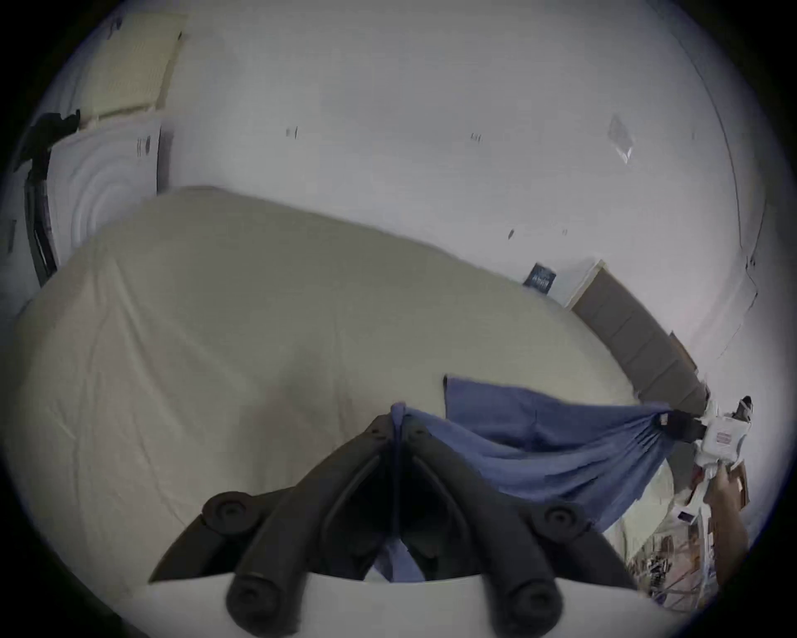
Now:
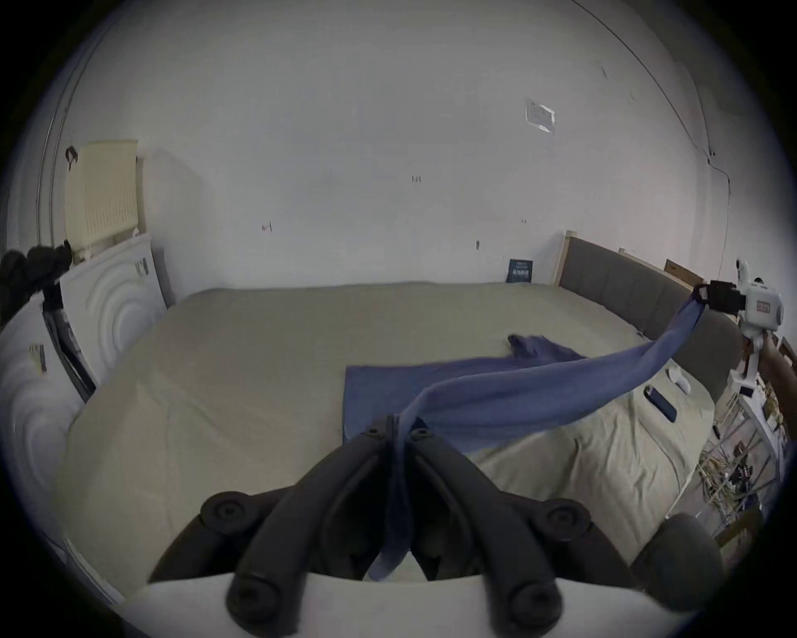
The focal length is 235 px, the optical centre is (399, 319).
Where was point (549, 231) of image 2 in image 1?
[583, 253]
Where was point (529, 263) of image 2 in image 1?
[552, 275]
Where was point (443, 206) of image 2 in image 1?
[491, 180]
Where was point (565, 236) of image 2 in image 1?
[596, 264]
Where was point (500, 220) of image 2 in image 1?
[542, 220]
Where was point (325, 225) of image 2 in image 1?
[356, 152]
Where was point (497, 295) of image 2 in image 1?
[512, 299]
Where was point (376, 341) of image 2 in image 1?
[369, 297]
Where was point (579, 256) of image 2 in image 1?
[603, 289]
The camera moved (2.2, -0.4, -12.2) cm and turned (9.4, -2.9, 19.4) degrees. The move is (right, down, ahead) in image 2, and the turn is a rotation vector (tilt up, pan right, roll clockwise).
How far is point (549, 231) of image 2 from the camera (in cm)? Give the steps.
In image 1: (583, 253)
Lens distortion: too large to triangulate
Depth ≈ 113.7 cm
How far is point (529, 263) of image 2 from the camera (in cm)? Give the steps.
In image 1: (552, 275)
Lens distortion: too large to triangulate
Depth ≈ 121.5 cm
